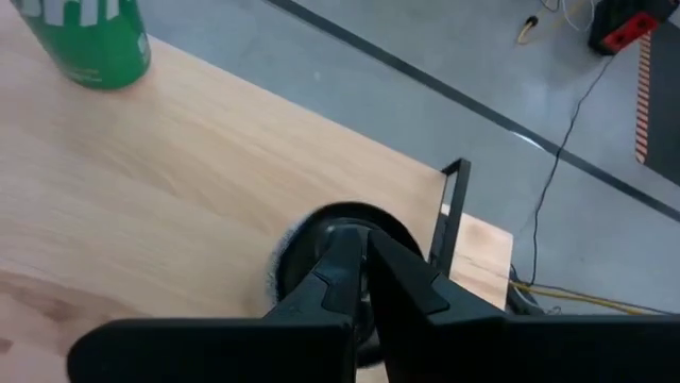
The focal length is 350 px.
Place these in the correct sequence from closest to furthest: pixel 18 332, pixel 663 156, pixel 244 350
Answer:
pixel 244 350
pixel 18 332
pixel 663 156

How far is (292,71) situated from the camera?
1.522 meters

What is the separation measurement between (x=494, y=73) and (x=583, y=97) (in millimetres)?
613

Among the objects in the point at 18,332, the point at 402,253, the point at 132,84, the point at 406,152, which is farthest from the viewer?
the point at 406,152

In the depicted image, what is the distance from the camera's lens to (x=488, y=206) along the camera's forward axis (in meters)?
1.584

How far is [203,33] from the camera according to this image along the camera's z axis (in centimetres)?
146.0

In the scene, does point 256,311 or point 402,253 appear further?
point 256,311

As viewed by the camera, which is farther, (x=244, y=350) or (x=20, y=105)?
(x=20, y=105)

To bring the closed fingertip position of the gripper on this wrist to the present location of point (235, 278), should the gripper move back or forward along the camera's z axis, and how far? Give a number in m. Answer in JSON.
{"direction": "forward", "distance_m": 0.145}

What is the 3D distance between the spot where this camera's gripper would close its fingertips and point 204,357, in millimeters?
78

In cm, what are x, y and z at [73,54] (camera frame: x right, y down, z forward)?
(-17.3, -8.8, 22.4)

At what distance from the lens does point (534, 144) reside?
178.6 cm

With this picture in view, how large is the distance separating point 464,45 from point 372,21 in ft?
1.757

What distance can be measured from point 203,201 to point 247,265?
0.059 metres

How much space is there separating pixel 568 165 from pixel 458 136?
2.176 feet

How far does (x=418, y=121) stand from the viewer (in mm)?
1625

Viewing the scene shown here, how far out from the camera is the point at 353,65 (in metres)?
1.626

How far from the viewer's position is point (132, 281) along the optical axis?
23.5cm

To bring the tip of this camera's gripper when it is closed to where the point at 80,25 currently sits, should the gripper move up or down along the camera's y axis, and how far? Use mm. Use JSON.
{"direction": "up", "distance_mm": 115}

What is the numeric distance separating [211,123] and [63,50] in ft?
0.342

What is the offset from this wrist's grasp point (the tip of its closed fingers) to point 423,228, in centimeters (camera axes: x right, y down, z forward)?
(6.6, 1.7, 20.4)

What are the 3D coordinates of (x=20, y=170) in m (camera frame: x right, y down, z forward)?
(-0.219, -0.012, 0.237)

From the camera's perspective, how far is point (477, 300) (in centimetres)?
6.4

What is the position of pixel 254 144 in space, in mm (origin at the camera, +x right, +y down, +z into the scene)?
(-71, -38, 293)

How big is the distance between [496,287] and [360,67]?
1.357 metres

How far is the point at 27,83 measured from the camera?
25.5 centimetres

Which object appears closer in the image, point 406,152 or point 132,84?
point 132,84
